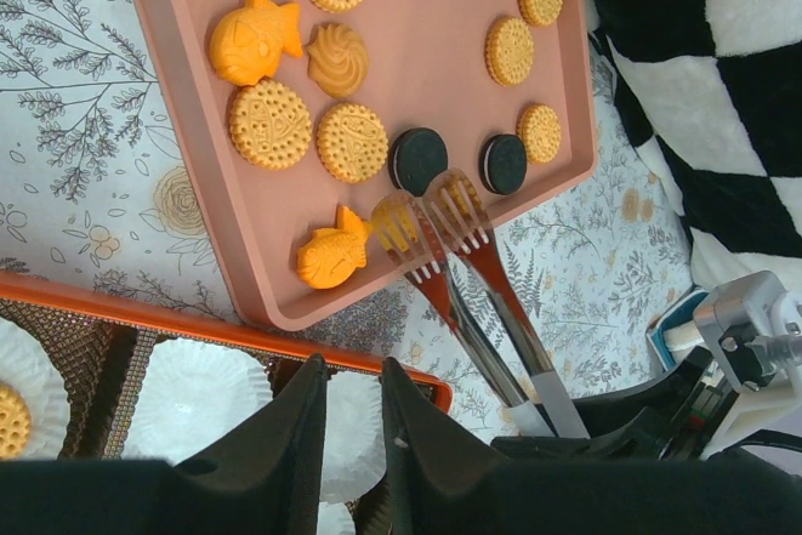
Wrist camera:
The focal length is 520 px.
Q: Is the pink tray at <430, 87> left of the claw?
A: No
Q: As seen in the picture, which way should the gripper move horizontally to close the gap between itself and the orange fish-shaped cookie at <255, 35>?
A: left
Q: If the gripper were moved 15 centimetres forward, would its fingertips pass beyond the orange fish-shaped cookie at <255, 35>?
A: No
